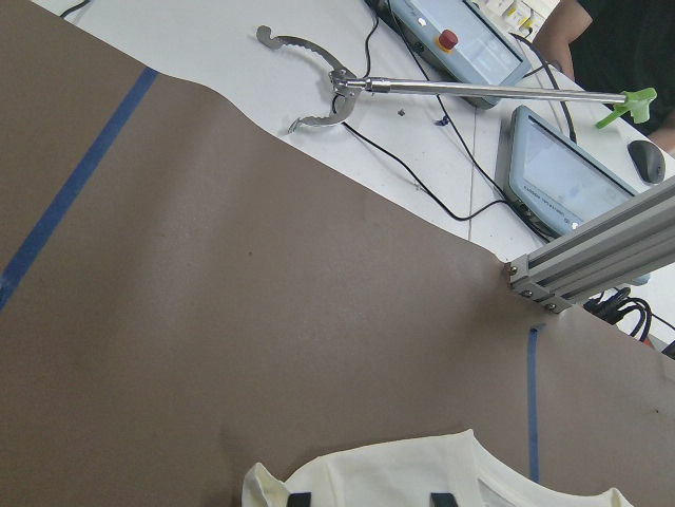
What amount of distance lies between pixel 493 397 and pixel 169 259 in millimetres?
278

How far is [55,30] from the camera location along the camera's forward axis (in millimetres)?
349

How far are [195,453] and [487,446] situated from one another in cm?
22.6

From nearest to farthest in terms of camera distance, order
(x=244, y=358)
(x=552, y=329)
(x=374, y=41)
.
(x=244, y=358)
(x=552, y=329)
(x=374, y=41)

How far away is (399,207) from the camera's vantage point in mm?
447

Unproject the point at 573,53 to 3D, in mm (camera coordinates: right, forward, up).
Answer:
(624, 1298, 538)

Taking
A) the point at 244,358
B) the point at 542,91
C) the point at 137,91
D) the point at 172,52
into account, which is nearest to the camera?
the point at 244,358

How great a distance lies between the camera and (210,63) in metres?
0.55

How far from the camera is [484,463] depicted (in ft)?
1.22

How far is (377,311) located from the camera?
38.5 cm

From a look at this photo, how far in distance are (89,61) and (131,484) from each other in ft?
0.94

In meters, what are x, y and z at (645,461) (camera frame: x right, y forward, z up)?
(0.296, 0.469, -0.197)

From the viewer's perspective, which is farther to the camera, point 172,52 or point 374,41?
point 374,41

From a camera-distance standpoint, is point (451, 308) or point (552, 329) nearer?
point (451, 308)

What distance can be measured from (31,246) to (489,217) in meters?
0.57

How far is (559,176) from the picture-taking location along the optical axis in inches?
30.76

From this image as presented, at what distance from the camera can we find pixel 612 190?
85.0 cm

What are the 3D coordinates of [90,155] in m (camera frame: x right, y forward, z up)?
(-0.163, 0.322, 0.066)

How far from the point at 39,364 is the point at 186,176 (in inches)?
6.10

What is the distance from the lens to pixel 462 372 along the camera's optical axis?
0.40 m

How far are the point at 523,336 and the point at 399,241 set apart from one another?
0.15m

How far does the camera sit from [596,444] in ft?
1.46
